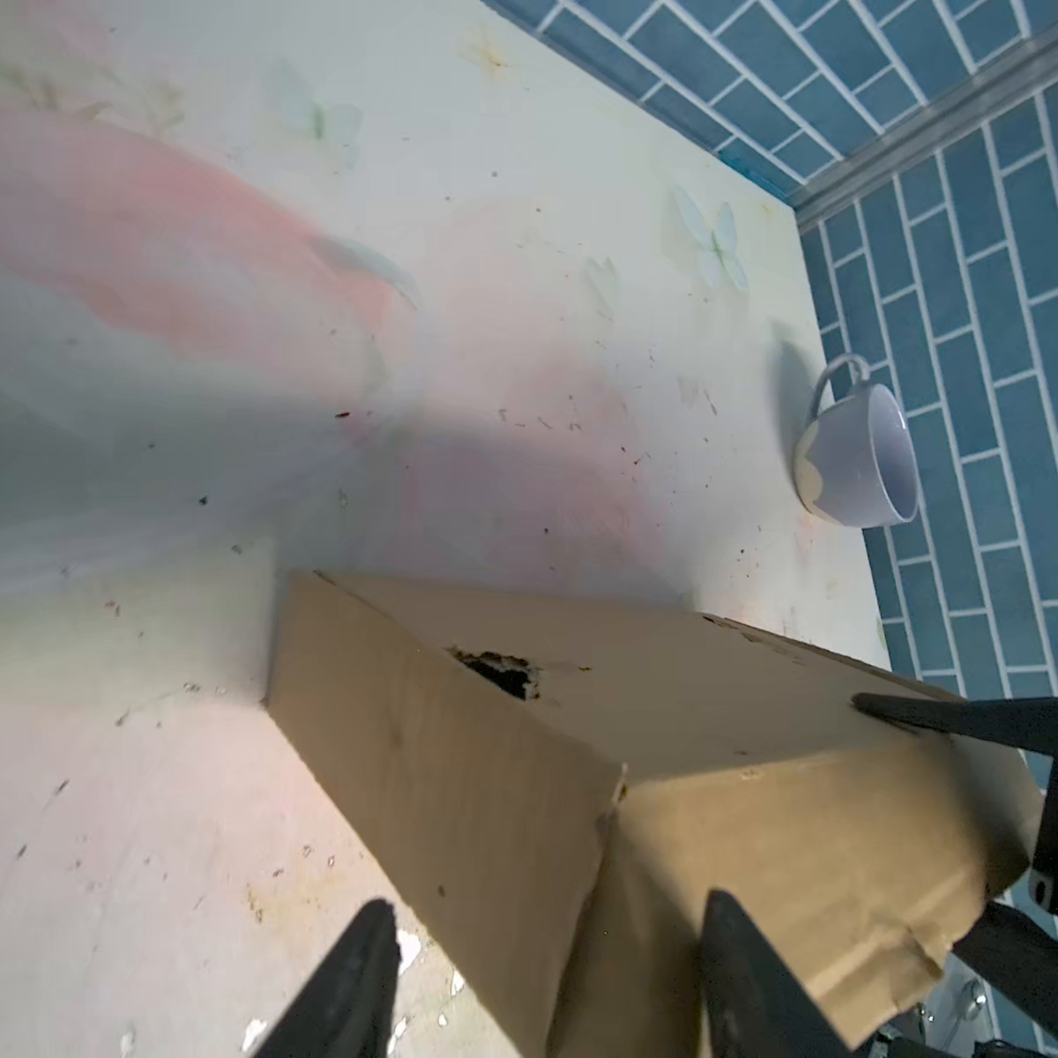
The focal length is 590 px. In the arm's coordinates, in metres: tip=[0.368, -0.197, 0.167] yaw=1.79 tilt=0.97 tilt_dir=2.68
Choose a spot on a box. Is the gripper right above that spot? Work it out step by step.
Box: at (573, 762)
Spot straight below the gripper: (226, 820)
Gap right in the picture ≈ 0.009 m
Gap up in the picture ≈ 0.023 m
Picture right, in the arm's axes = (cos(yaw), sin(yaw)) = (cos(1.79), sin(1.79)) = (-0.217, 0.976)
Picture up, in the arm's axes = (-sin(yaw), cos(yaw)) = (-0.976, -0.217)
Move = gap right * picture right + gap up * picture up = 0.009 * (-0.217, 0.976) + 0.023 * (-0.976, -0.217) = (-0.024, 0.004) m
Goal = tip + move = (0.368, -0.197) + (-0.024, 0.004) = (0.344, -0.193) m
Distance to move = sqrt((-0.024)^2 + 0.004^2) = 0.024 m
Lined up (within 0.02 m)? 0.024 >= 0.02, so no
